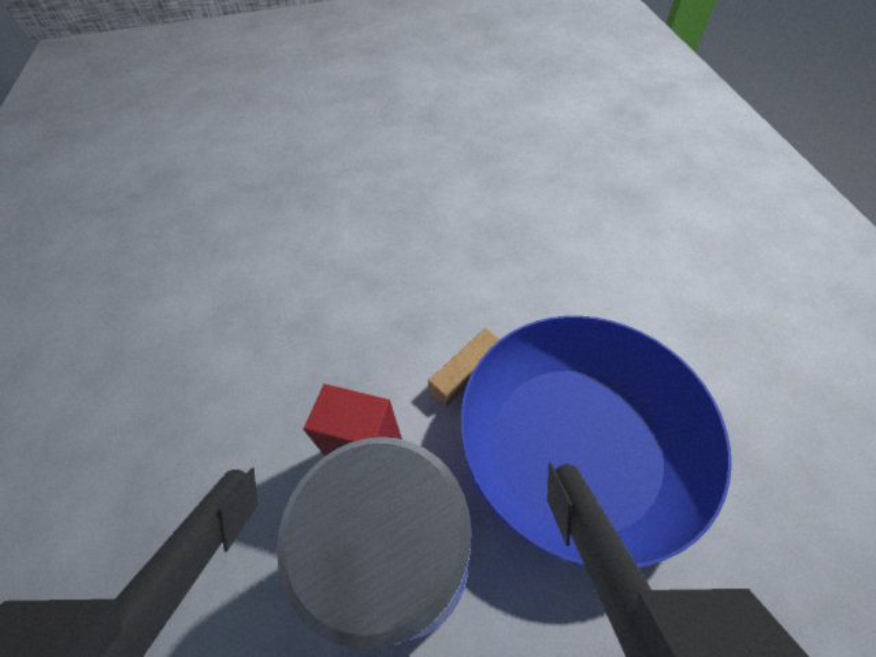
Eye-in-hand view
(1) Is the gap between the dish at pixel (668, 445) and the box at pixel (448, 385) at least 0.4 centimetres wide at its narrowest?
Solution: yes
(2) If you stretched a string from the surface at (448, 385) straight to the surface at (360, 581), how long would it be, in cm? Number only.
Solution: 15.4
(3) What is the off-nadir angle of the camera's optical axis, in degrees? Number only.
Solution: 33
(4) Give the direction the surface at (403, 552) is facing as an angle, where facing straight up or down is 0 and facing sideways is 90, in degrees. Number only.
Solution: 0
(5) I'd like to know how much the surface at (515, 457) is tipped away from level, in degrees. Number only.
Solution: 0
